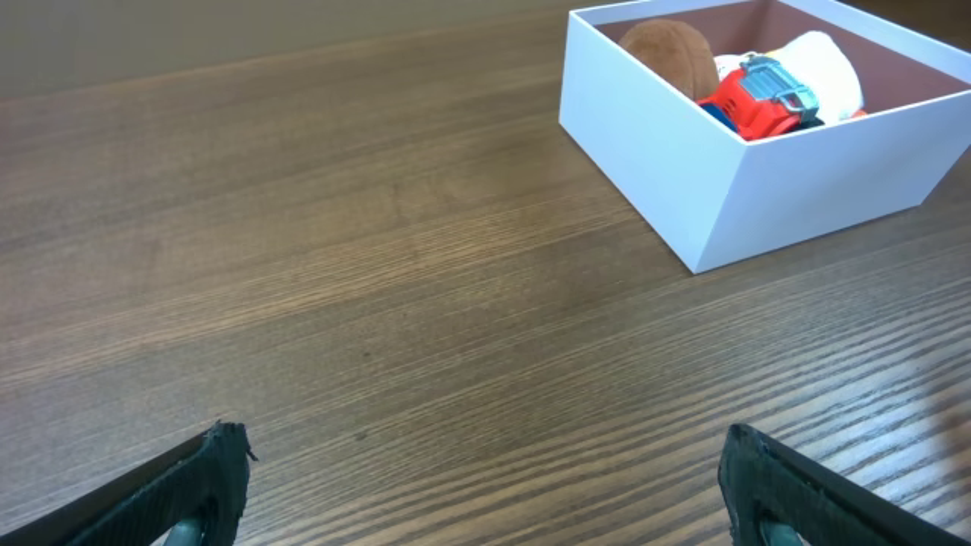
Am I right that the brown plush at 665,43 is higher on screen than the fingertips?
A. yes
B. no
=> A
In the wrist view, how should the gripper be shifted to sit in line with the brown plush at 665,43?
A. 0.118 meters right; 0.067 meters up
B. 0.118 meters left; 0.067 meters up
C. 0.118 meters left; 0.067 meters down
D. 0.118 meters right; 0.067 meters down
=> A
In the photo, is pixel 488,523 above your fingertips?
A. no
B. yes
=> A
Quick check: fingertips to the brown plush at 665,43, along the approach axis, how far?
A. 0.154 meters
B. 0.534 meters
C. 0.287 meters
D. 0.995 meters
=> C
